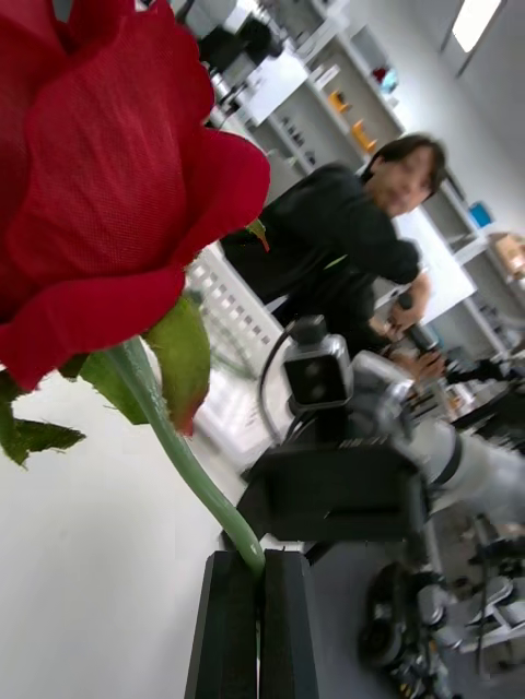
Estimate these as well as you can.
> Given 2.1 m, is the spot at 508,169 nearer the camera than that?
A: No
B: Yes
A: No
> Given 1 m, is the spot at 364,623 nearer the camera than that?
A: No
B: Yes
A: No
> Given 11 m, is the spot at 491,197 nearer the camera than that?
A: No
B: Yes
B: Yes
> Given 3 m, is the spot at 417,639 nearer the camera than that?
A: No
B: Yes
B: Yes
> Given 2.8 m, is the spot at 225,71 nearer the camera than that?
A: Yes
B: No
A: Yes
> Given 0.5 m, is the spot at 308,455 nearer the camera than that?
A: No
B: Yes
B: Yes
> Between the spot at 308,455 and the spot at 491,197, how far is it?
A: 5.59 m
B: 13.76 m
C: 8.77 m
A: 5.59 m
